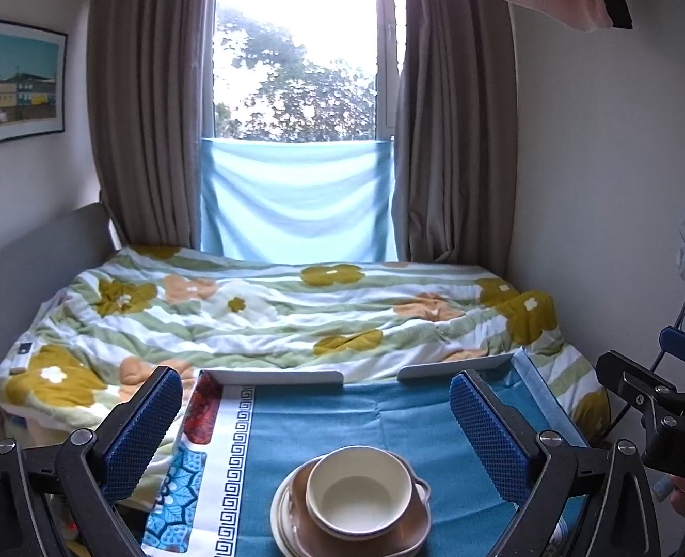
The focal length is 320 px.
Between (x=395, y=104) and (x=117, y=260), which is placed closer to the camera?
(x=117, y=260)

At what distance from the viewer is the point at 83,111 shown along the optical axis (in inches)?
41.50

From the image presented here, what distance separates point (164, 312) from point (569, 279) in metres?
1.663

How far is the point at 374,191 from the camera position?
1.699 meters

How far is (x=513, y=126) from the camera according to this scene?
4.574ft

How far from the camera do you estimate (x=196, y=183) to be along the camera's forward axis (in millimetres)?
1461

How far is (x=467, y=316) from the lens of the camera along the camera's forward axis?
109.6cm

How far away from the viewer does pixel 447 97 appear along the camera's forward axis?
131.1 centimetres

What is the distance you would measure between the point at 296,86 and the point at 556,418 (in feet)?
5.684

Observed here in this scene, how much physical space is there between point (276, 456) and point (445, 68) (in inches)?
64.78

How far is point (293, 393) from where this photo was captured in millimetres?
560

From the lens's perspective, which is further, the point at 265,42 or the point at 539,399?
the point at 265,42

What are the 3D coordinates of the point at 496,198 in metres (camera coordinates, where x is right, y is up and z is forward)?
(0.823, 0.421, 1.519)

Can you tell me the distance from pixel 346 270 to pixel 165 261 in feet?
2.923

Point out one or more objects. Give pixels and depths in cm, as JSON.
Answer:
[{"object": "brown handled dish", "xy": [400, 537], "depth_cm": 25.5}, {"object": "cream bowl", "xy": [359, 491], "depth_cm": 32.8}, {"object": "blue cloth", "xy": [369, 423], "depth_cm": 50.4}, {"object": "flowered quilt", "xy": [297, 315], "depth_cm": 115.0}]

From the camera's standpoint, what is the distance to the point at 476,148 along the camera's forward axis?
142.4 cm

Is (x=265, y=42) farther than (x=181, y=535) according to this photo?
Yes

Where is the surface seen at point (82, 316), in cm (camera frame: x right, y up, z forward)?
(-90.4, -13.4, 83.6)
